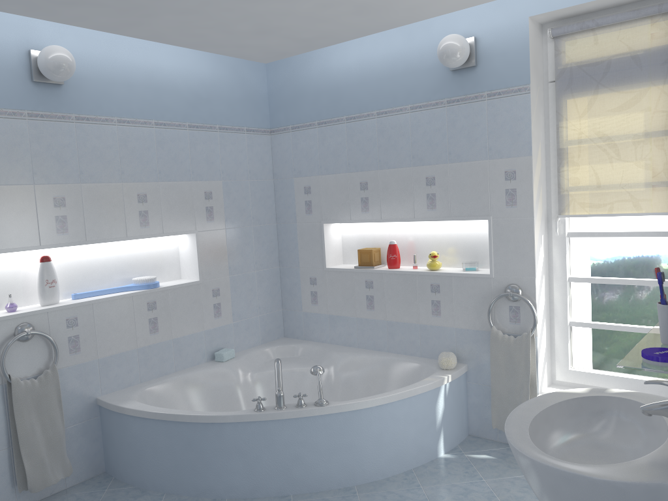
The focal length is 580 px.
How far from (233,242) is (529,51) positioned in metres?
2.26

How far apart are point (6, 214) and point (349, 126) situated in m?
2.11

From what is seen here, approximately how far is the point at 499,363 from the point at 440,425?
493 mm

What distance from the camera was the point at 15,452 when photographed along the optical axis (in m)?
2.94

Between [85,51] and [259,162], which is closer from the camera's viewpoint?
[85,51]

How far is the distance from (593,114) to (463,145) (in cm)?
70

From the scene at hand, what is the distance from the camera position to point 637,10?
2866 mm

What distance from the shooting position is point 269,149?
435 centimetres

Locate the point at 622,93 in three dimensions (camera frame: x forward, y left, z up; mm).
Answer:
(2986, -1486, 810)

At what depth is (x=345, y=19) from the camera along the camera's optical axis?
2926 millimetres

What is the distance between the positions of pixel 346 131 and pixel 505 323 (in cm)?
163

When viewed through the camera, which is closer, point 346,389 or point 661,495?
point 661,495

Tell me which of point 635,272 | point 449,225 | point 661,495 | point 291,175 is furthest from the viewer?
point 291,175

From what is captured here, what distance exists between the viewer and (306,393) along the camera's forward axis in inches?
154

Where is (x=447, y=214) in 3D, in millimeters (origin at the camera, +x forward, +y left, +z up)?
(3498, -688, 219)

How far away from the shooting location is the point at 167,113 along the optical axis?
3656 mm

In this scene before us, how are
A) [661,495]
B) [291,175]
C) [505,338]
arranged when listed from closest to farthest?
[661,495] → [505,338] → [291,175]

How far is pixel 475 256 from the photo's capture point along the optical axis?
362cm

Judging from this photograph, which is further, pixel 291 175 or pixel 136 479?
pixel 291 175

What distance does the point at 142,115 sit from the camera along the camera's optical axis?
3.52 meters

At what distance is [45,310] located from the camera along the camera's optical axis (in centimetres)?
308

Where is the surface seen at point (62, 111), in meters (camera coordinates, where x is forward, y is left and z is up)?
(3.14, 1.48, 0.75)

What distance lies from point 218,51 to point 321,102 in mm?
864
